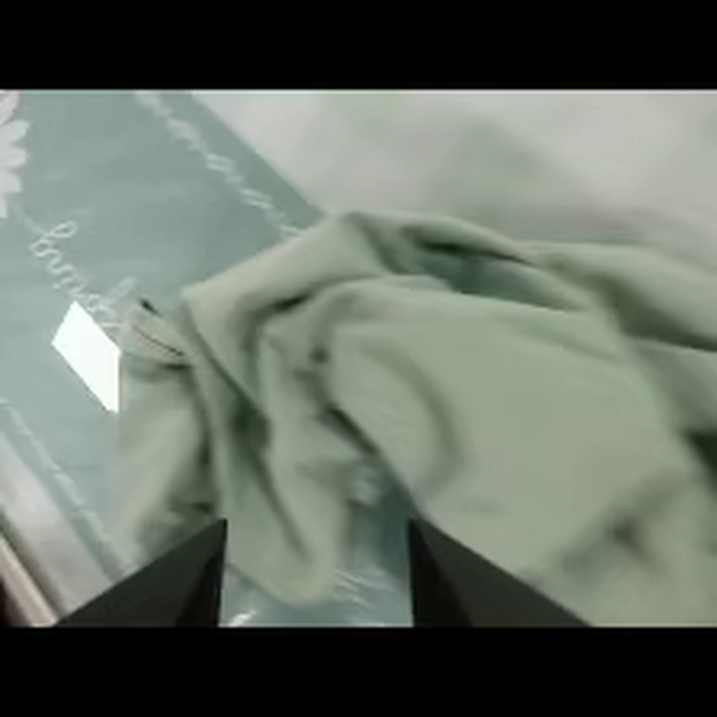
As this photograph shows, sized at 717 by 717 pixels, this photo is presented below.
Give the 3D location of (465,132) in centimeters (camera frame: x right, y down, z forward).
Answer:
(7.0, -12.1, 33.4)

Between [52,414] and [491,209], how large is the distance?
32.7 cm

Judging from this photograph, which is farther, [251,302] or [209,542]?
[251,302]

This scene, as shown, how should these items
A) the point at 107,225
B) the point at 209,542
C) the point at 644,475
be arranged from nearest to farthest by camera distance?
the point at 209,542
the point at 644,475
the point at 107,225

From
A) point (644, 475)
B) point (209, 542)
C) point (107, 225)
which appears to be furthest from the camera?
point (107, 225)

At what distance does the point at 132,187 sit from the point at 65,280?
0.08 metres

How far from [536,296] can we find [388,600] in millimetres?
169

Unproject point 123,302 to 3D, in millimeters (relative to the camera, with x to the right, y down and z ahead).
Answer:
(-118, -60, 458)

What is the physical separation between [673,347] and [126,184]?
1.060 ft

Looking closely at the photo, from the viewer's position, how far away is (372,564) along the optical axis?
375mm

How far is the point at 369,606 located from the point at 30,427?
0.924ft

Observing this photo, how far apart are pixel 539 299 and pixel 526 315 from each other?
21mm

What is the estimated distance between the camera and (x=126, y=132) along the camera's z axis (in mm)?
447

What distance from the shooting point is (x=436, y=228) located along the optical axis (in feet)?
1.05

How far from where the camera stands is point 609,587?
0.974 feet

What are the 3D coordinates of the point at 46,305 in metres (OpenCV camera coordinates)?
(-0.180, -0.063, 0.499)

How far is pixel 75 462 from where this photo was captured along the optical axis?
49.8 centimetres

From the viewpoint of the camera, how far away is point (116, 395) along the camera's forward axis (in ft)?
1.53

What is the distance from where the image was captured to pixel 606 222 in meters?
0.30

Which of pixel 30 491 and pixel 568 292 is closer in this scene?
pixel 568 292

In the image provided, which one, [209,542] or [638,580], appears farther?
[638,580]

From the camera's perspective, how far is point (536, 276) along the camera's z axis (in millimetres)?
307

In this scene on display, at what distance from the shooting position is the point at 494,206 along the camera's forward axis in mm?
330
